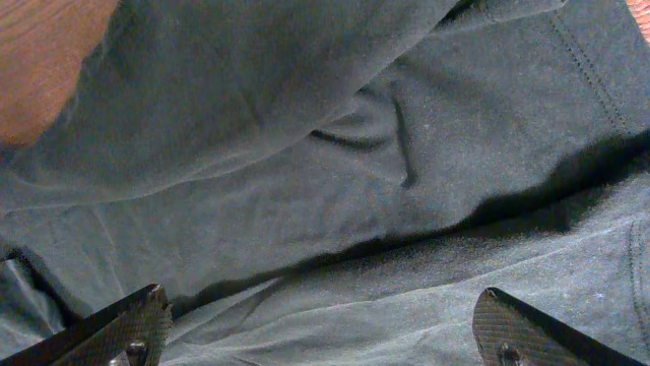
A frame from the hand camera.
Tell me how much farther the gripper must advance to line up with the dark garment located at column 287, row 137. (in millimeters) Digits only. 117
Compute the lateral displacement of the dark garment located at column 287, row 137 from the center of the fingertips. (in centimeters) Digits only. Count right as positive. -2.1
